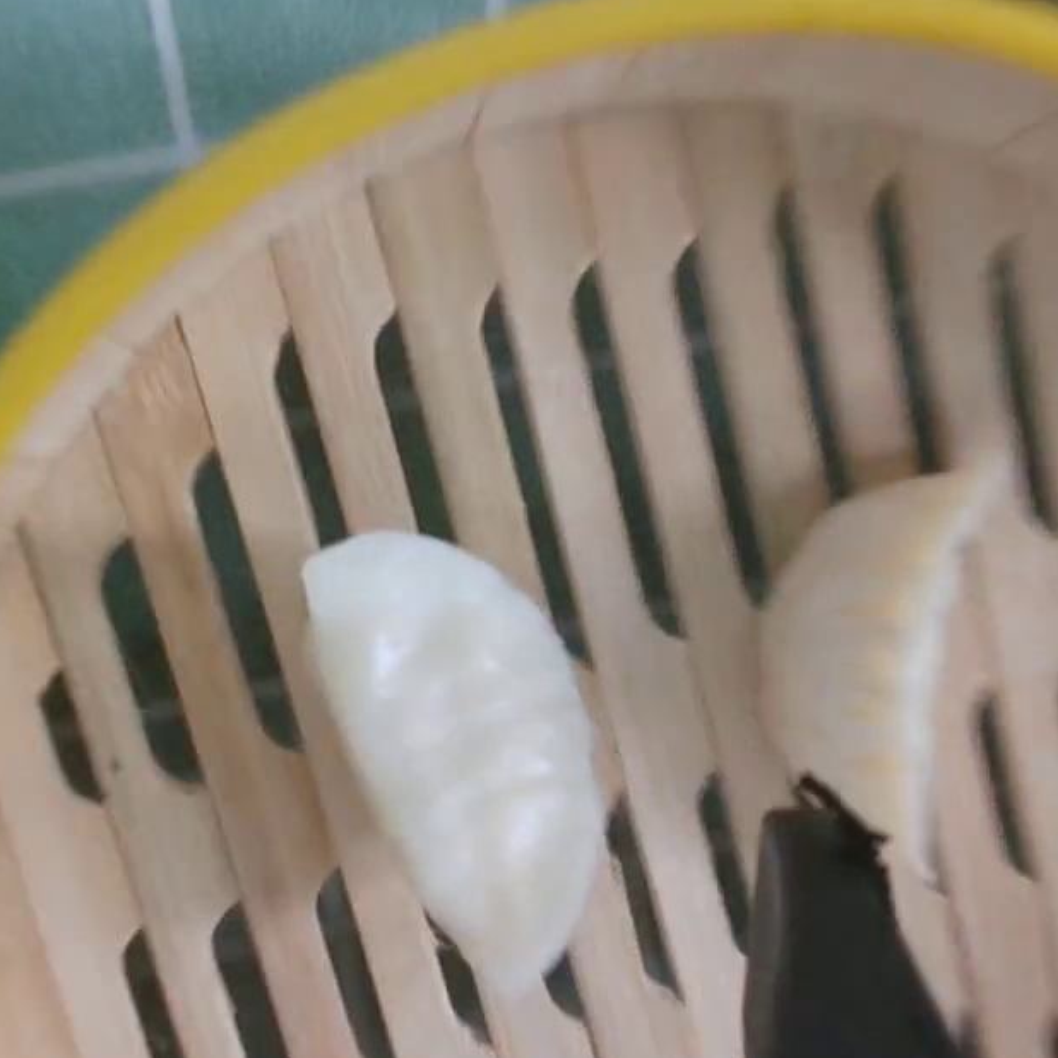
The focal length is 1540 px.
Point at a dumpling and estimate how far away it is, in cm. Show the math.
Position in the image: (442, 659)
Endpoints: (390, 533), (559, 956)
Apparent span = sqrt((559 - 390)^2 + (956 - 533)^2) = 456 px
Physical span: about 6.5 cm
Depth = focal length * physical span / apparent span = 1540 * 6.5 / 456 = 22.0 cm
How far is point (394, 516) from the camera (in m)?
0.232
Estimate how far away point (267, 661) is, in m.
0.236
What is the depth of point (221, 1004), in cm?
23.2
